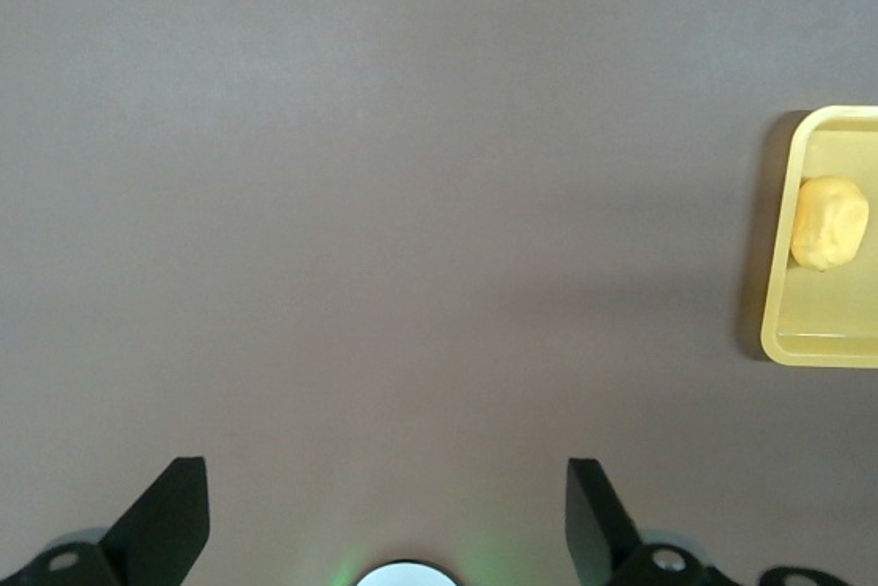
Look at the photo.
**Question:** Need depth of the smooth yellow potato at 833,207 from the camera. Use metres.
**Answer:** 0.582m

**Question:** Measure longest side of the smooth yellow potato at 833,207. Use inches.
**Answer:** 3.6in

